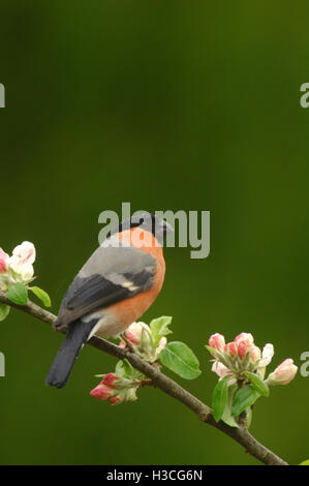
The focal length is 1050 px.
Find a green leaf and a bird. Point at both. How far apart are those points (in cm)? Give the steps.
Green leaf: at (220, 398), depth ≈ 68.3 cm
Bird: at (112, 289), depth ≈ 75.6 cm
Offset across the image ≈ 10.0 cm
Depth offset = 75.6 − 68.3 = 7.3 cm
Straight-line distance = √(offset across the image² + depth offset²) = √(10.0² + 7.3²) = 12.4 cm
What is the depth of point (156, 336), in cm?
72.4
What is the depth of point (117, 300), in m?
0.754
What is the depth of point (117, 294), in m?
0.758
